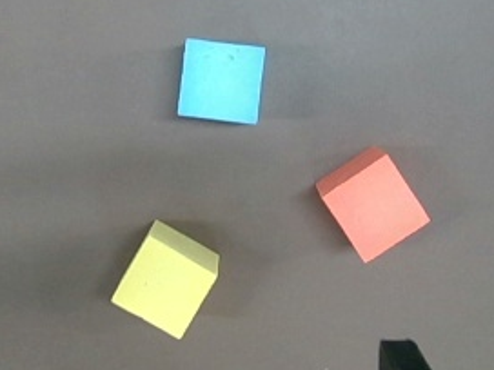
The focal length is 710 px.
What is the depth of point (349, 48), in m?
0.590
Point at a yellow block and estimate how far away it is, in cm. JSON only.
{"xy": [171, 272], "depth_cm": 54.0}
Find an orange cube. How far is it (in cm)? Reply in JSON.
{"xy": [365, 194], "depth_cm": 54.4}
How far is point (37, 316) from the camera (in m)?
0.604
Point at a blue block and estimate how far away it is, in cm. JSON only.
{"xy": [220, 87], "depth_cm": 53.4}
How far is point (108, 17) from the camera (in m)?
0.591
